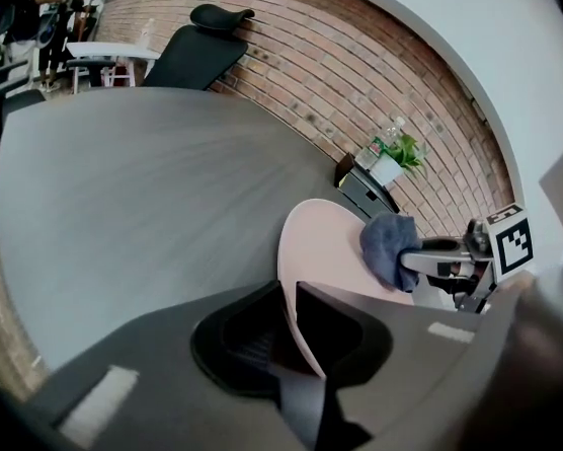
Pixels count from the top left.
### Camera distance of pixel (343, 138), in inches?
about 22.7 in

### Pixel (378, 219) or pixel (344, 123): which one is nearer the camera?
pixel (378, 219)

### How far apart are pixel (373, 200) and pixel (237, 74) in real space, point to point, in inches?
about 32.9 in

### What depth does the camera see pixel (373, 200) at, in inches?
about 15.6 in

### How far into the scene is pixel (237, 74), counting from the camera, in inches?
about 20.7 in

### Estimate, in the real 3D scene, the distance from pixel (343, 138) to pixel (263, 178). Give it in inches.
about 21.5 in

### Compare the depth of pixel (345, 77) and pixel (263, 178). Which is farther?
pixel (345, 77)

### Between pixel (345, 77) and pixel (344, 123), what's the distance, in inches?
about 7.8 in

